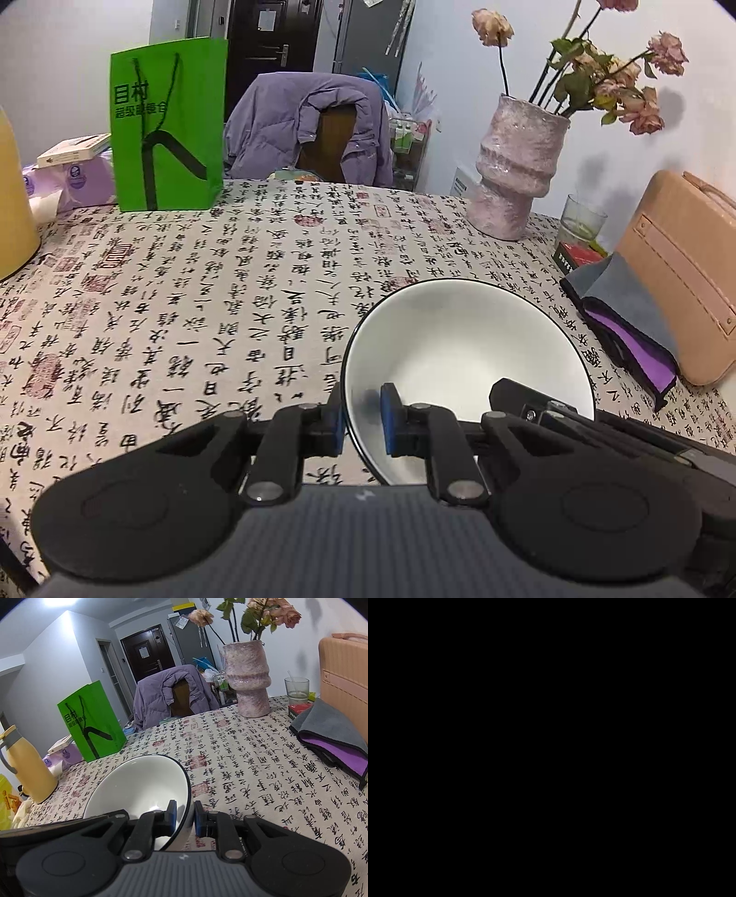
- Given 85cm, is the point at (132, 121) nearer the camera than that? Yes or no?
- Yes.
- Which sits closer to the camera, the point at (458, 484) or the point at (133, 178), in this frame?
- The point at (458, 484).
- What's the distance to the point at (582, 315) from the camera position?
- ~41cm.
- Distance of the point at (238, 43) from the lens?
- ~337cm.
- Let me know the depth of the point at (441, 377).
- ~18cm.
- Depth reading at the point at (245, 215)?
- ~50cm.
